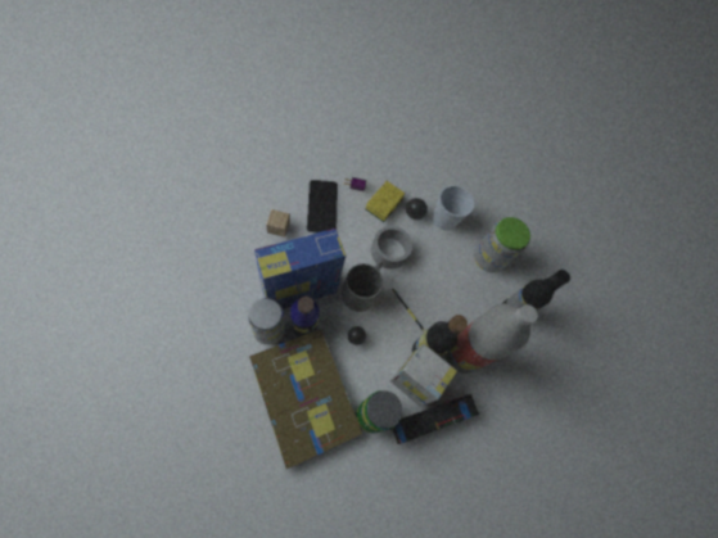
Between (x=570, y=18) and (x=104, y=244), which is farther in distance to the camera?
(x=570, y=18)

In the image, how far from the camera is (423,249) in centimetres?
107.6

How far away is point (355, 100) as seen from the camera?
1.238m

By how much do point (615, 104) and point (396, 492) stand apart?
1366 mm

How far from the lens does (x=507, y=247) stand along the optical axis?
3.123ft

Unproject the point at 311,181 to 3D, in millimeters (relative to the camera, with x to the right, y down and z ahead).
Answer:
(-119, -222, 1101)

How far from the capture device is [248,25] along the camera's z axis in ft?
4.252

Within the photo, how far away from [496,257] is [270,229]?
0.532 meters

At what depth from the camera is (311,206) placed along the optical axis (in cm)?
107.3

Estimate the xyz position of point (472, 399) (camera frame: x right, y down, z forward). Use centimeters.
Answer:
(24.0, 27.6, 90.7)

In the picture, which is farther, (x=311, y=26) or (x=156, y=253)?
(x=311, y=26)

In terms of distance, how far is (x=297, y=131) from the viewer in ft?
3.827

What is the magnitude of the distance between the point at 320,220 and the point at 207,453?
55.4 centimetres

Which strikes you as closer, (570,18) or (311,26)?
(311,26)

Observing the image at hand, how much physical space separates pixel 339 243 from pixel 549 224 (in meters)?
0.657

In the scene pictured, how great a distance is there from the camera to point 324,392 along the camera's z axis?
881mm

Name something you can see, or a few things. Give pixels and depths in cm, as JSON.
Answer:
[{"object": "sponge", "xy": [384, 200], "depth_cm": 108.1}, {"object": "box", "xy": [434, 419], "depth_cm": 88.2}, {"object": "bottle", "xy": [492, 337], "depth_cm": 75.4}]

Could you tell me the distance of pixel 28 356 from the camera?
868 millimetres
